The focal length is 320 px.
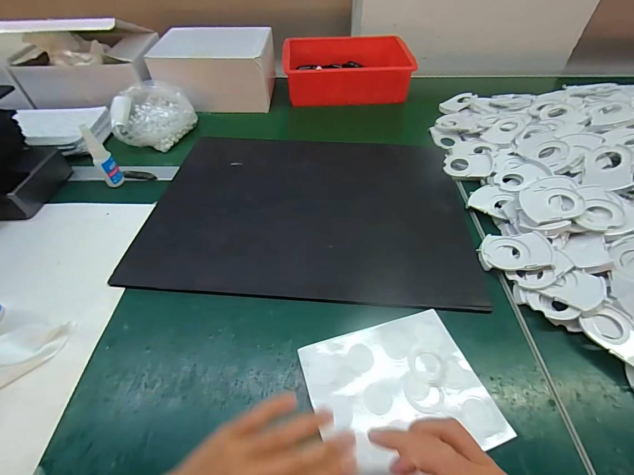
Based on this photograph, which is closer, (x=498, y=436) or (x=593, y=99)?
(x=498, y=436)

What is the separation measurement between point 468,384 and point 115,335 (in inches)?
15.64

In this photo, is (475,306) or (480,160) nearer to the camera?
(475,306)

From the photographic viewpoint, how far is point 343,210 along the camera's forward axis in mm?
511

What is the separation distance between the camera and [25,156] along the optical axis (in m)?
0.532

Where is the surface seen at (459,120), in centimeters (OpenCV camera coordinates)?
(29.2, -23.9, 64.9)

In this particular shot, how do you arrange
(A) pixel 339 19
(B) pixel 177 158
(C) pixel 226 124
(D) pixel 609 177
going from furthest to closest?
(A) pixel 339 19
(C) pixel 226 124
(B) pixel 177 158
(D) pixel 609 177

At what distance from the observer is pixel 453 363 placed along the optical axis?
1.130ft

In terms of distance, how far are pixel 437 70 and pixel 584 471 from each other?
1.167 metres

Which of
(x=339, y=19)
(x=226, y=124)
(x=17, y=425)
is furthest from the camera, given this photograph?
(x=339, y=19)

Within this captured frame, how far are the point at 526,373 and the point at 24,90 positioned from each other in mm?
1013

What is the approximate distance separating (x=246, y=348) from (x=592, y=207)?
1.610ft

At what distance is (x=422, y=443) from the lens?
0.725ft

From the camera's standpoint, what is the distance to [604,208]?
42.3cm

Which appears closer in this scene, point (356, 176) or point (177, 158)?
point (356, 176)

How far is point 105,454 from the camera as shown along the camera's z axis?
292 mm

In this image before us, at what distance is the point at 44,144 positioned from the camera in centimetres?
58.6

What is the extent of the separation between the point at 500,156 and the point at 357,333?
42.3cm

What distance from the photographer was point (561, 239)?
0.427 metres

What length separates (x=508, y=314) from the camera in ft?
1.265

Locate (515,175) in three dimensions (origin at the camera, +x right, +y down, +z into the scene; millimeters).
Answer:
(319, -99, 509)

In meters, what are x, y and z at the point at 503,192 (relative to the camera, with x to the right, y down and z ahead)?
(0.290, -0.070, 0.492)

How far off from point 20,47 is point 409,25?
103.4 cm
